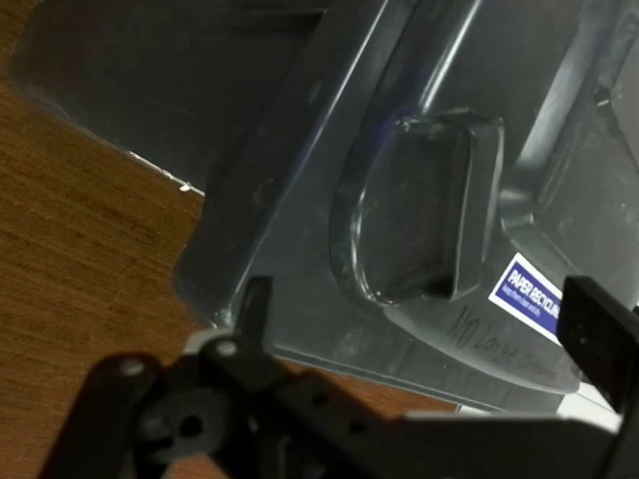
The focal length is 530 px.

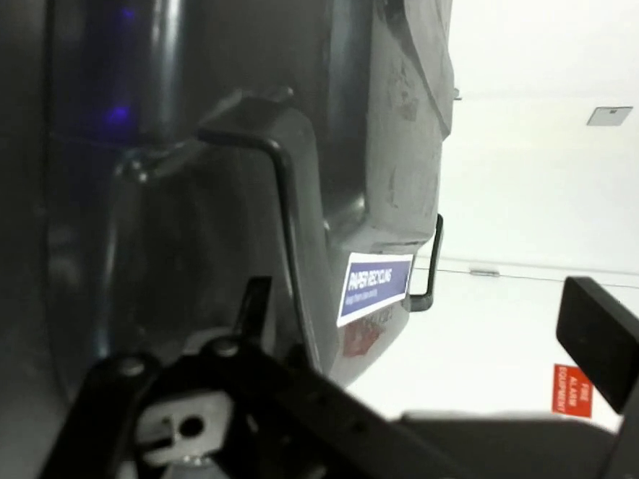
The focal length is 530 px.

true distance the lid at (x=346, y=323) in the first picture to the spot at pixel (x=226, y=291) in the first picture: 3.4 inches
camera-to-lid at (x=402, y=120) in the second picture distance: 10.1 inches
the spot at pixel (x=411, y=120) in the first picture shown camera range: 10.3 inches
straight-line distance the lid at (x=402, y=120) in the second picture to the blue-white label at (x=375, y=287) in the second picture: 3.8 inches
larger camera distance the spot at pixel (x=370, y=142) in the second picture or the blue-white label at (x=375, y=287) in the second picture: the blue-white label at (x=375, y=287) in the second picture
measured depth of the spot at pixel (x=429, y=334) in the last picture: 97.7 inches
